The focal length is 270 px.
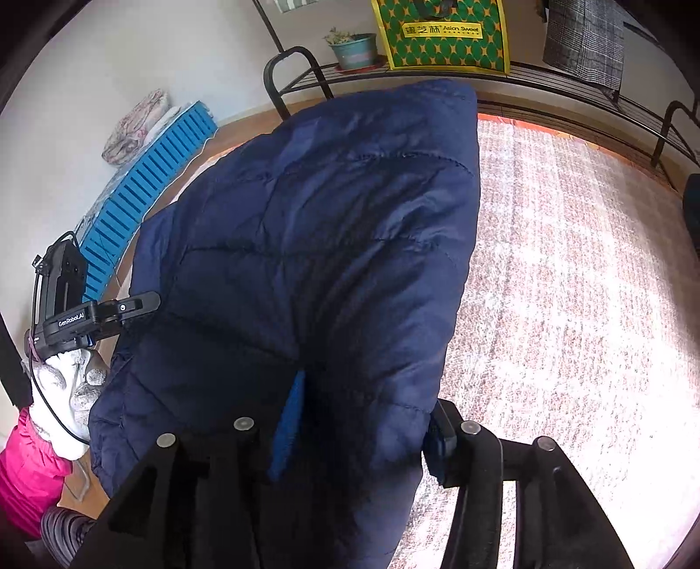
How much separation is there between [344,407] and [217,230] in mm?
158

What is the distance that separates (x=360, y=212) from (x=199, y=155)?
178.6 cm

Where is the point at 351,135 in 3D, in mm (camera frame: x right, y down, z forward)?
(0, -114, 158)

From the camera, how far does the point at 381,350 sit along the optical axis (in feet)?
0.310

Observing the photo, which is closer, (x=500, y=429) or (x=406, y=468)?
(x=406, y=468)

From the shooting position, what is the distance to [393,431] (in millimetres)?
82

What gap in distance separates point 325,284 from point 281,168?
10.9 centimetres

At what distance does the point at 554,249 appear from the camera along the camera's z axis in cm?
12.9

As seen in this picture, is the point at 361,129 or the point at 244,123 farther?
the point at 244,123

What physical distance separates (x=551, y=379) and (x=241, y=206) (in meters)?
0.220

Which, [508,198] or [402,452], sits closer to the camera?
[402,452]

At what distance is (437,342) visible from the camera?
94 mm

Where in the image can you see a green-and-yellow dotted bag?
(442,34)

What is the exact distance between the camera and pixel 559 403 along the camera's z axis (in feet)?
0.317

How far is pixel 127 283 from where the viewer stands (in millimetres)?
378

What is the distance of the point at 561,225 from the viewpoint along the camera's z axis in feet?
0.439

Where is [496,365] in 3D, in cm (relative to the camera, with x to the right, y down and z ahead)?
(7.0, 3.0, 11.6)

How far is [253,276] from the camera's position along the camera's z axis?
15.2 cm
